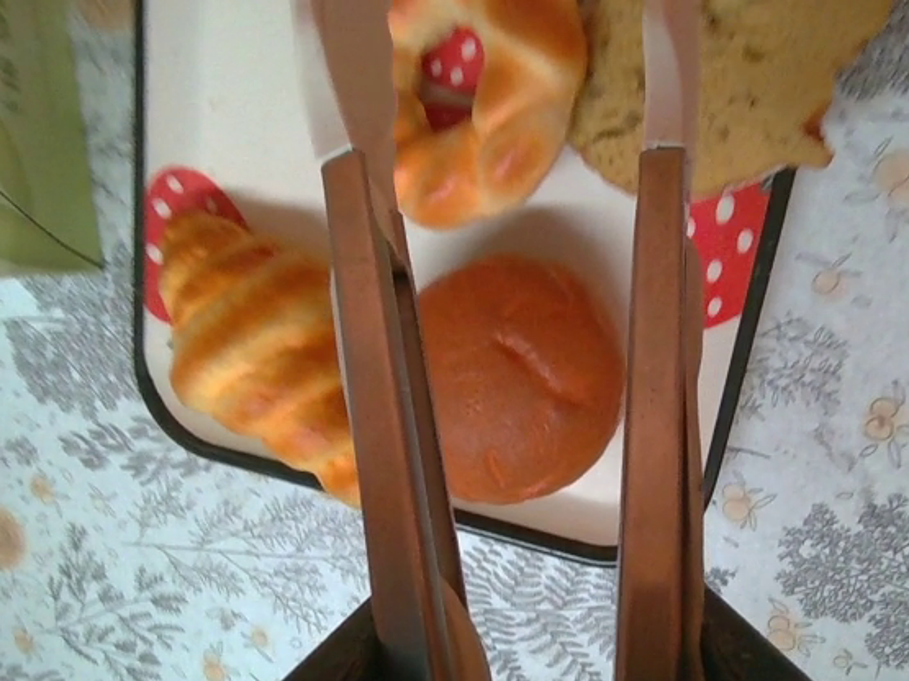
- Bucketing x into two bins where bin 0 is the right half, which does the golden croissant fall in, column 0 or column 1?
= column 1
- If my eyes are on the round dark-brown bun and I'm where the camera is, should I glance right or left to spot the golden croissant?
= left
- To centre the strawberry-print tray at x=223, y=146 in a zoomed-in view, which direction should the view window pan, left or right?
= left
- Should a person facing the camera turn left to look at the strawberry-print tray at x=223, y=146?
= no
